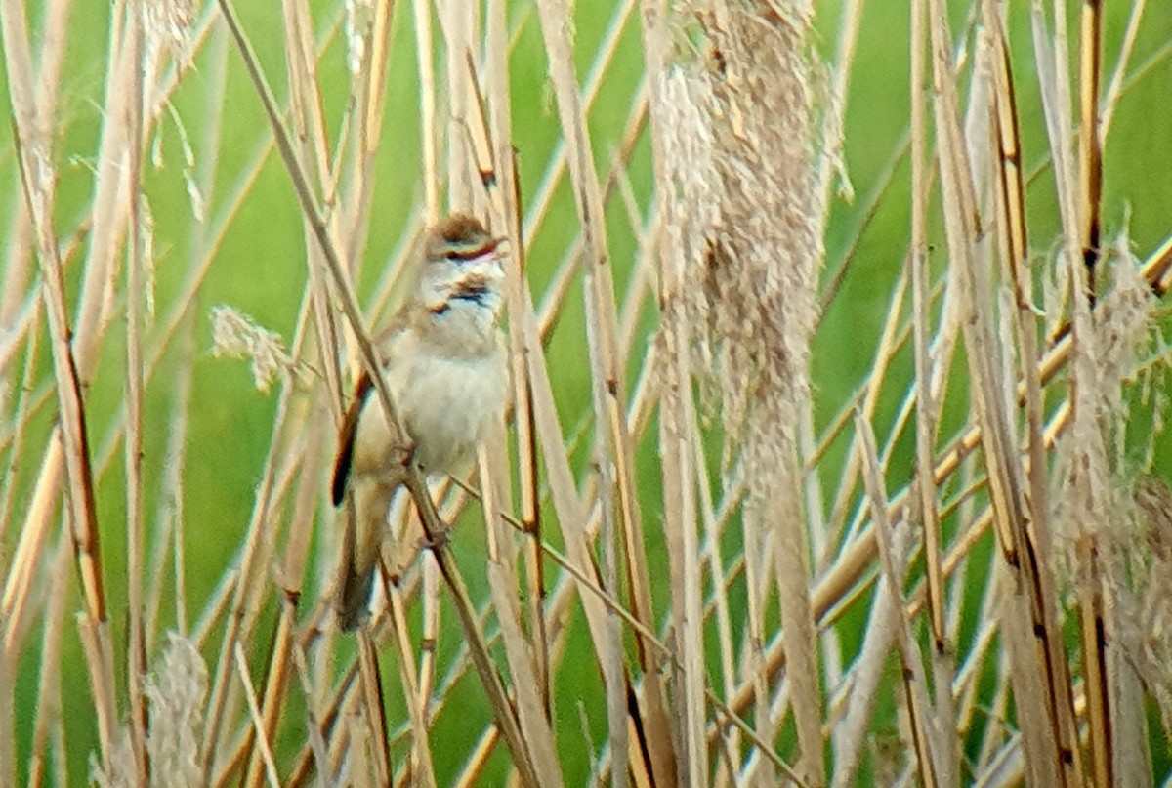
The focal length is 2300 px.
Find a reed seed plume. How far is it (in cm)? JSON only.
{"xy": [250, 345], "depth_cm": 83.8}
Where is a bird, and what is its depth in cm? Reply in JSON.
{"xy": [422, 393], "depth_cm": 86.6}
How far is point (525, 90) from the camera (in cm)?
105.8
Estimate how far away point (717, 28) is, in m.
0.703
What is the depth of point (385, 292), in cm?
100.3
